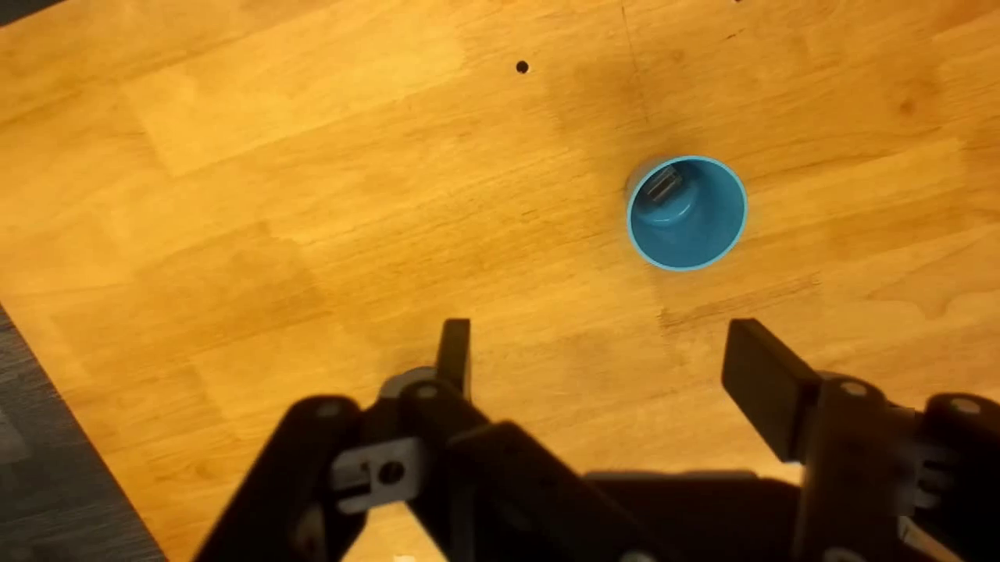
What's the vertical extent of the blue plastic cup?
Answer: 86 millimeters.
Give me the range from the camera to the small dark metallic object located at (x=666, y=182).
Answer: 453 millimeters.
